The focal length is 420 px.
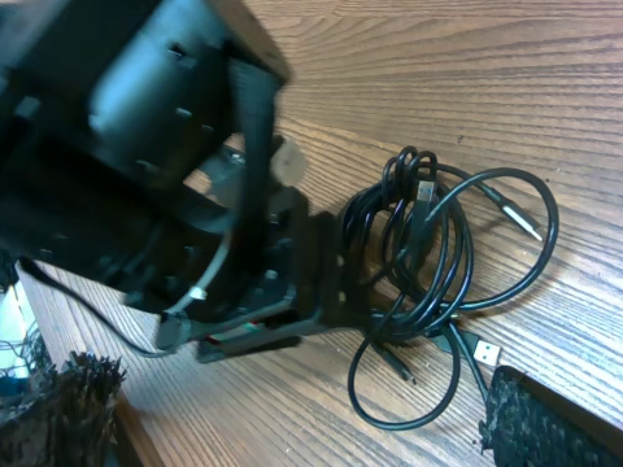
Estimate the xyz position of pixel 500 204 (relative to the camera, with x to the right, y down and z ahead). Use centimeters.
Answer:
(12.0, -1.9, 26.8)

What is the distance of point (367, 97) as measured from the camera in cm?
37.8

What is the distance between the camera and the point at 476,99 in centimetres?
31.1

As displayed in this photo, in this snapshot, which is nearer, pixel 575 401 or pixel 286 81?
pixel 286 81

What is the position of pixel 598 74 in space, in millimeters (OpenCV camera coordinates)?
(181, -100, 265)

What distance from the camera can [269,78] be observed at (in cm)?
12.1

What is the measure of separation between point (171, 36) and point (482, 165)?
238 millimetres

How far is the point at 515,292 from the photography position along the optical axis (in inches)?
9.74

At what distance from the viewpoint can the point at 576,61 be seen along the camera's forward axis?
0.905 ft

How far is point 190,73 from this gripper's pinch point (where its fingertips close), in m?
0.088

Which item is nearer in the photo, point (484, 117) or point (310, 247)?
point (310, 247)

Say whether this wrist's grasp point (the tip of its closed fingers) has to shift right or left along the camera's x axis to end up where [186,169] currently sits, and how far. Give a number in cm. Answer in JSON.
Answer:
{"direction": "left", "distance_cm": 3.9}

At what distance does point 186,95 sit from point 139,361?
409mm

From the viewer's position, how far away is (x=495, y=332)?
0.252 metres

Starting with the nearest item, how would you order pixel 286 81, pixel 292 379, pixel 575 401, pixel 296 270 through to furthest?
1. pixel 286 81
2. pixel 296 270
3. pixel 575 401
4. pixel 292 379

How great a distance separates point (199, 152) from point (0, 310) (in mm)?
3814

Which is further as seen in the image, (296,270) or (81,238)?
(296,270)

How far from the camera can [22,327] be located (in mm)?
2754

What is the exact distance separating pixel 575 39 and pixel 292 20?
0.316 metres

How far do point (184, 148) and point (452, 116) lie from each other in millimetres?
246

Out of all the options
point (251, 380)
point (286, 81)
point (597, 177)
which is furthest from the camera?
point (251, 380)

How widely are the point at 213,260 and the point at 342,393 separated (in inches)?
6.70

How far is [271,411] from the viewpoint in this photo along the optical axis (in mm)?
330

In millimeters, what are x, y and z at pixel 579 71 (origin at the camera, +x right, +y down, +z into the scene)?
(174, -105, 273)

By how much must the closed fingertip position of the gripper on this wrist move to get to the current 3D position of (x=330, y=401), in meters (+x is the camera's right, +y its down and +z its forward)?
(0.015, 0.086, 0.208)

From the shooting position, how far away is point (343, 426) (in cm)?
29.0

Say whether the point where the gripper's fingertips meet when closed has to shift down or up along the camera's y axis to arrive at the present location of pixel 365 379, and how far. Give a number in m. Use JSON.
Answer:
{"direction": "down", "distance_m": 0.067}
